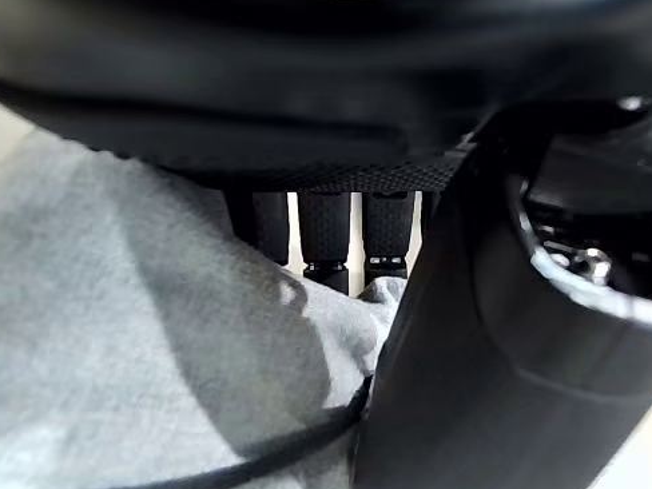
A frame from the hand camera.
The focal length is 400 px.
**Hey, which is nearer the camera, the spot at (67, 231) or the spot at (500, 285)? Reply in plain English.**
Of the spot at (67, 231) and the spot at (500, 285), the one in front from the camera's view is the spot at (500, 285).

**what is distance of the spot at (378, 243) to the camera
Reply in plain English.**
The spot at (378, 243) appears at a camera distance of 13.5 centimeters.

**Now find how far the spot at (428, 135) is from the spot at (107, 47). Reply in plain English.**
The distance separating the spot at (107, 47) and the spot at (428, 135) is roughly 4.8 centimeters.

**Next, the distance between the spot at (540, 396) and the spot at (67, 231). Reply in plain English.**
The 3D distance between the spot at (540, 396) and the spot at (67, 231) comes to 10.2 centimeters.

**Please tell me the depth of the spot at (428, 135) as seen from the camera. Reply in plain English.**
The spot at (428, 135) is at a depth of 6.7 centimeters.

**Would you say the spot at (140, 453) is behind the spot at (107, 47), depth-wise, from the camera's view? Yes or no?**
Yes

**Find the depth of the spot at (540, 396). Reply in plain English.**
In camera coordinates, the spot at (540, 396) has a depth of 6.5 centimeters.

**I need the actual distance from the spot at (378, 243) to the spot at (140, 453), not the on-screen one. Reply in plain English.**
Measured point to point, the spot at (378, 243) and the spot at (140, 453) are 8.4 centimeters apart.

